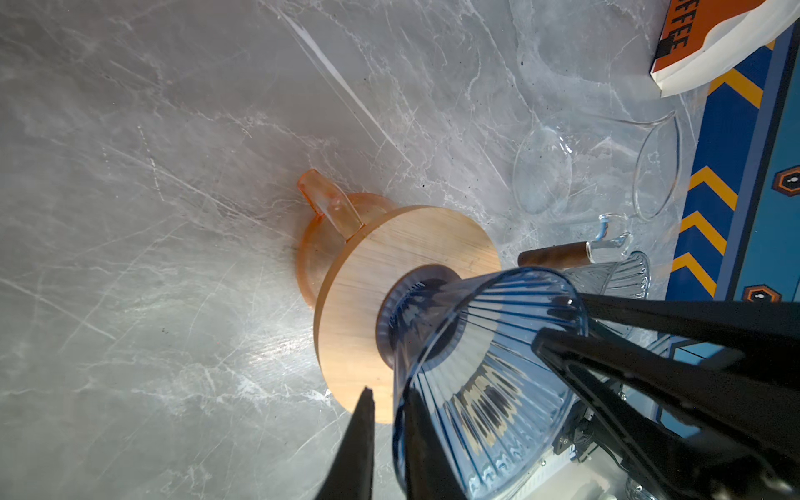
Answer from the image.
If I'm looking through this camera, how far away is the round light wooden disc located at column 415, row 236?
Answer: Roughly 14.3 cm.
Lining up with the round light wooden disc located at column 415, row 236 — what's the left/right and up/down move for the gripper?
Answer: Right: 1.4 cm, up: 2.7 cm.
